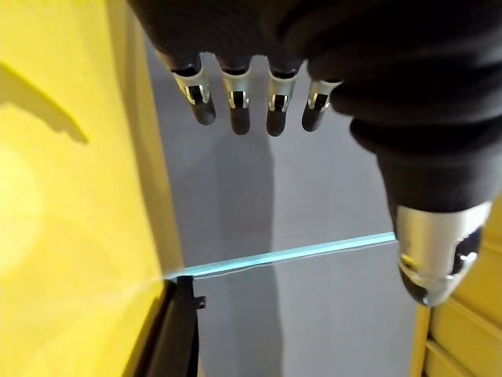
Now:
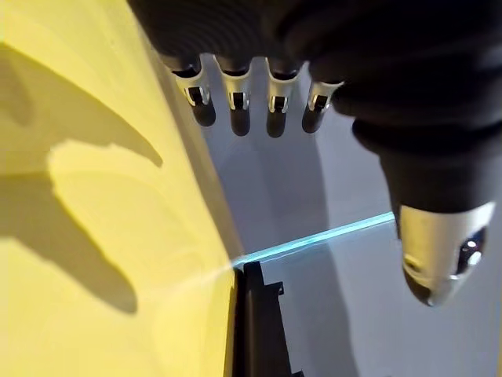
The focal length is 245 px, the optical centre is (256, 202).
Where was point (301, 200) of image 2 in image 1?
[251, 224]
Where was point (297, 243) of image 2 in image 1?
[241, 265]
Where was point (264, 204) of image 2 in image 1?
[215, 222]
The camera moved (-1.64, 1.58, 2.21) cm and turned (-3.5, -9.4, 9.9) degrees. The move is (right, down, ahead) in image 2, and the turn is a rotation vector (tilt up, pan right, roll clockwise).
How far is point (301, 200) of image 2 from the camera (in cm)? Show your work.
In image 1: (251, 224)
Lens distortion: small
Corrected for the turn = (251, 224) rotated by (3.5, 9.4, -9.9) degrees = (294, 206)
Shift in x = 294 - 301 = -7 px, too small to triangulate
Depth by eye ≈ 67.8 cm
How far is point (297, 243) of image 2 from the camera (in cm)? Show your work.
In image 1: (241, 265)
Lens distortion: small
Corrected for the turn = (241, 265) rotated by (3.5, 9.4, -9.9) degrees = (291, 248)
Shift in x = 291 - 297 = -6 px, too small to triangulate
Depth by eye ≈ 71.6 cm
